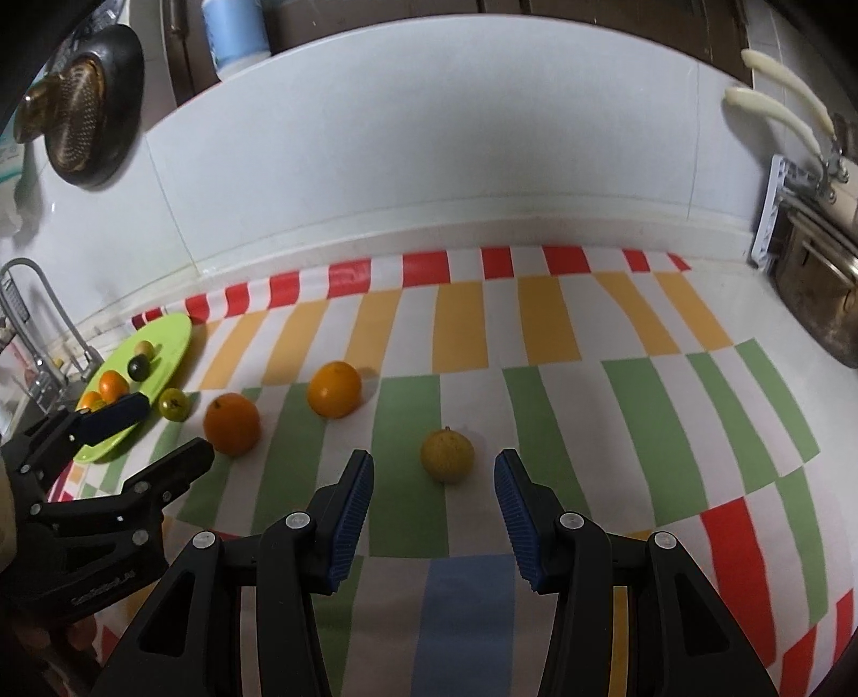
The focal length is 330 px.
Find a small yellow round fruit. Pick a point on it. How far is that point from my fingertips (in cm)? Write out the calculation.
Where the fingertips would meet: at (437, 459), depth ≈ 12.9 cm
Small yellow round fruit: at (446, 456), depth ≈ 14.8 cm
Ahead = object depth - fingertip depth = 14.8 - 12.9 = 1.9 cm
Right of the fingertips ≈ 0.4 cm
Down from the fingertips ≈ 0.4 cm
Total distance = sqrt(ahead^2 + right^2 + down^2) = sqrt(1.9^2 + 0.4^2 + 0.4^2) = 2.0 cm
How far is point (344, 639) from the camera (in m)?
0.105
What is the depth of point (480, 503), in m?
0.149
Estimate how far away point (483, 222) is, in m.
0.283
